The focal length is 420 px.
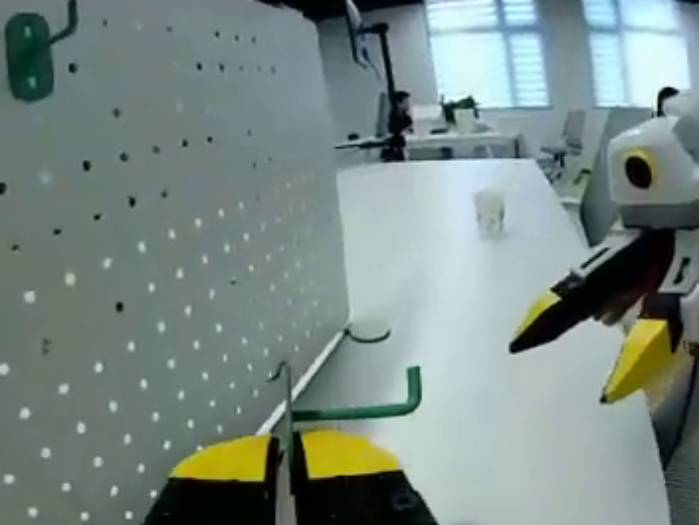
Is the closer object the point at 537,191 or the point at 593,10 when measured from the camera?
the point at 537,191

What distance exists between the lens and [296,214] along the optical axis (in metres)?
0.39

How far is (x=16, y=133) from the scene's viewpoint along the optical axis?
0.13m

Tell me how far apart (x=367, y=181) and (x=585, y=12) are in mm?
5293

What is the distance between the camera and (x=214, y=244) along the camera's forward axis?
0.911 feet

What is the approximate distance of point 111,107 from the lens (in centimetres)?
18.5

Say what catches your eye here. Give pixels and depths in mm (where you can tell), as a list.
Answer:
- white desk (509, 428): 331 mm
- green hook (381, 411)
- pegboard (34, 310): 151 mm

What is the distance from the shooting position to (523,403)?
1.176ft

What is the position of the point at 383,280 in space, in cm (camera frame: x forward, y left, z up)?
(66.8, -5.4, -2.8)

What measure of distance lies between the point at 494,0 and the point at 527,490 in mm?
6150

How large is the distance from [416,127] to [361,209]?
3.10 meters

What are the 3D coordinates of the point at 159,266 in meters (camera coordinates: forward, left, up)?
(0.228, 0.111, -0.003)

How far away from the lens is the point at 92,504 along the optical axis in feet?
0.58

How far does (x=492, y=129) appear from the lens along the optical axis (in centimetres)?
374.3

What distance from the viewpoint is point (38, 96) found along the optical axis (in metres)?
0.14

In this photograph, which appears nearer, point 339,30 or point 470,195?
point 470,195

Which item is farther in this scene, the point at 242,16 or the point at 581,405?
the point at 581,405

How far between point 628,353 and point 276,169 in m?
0.30
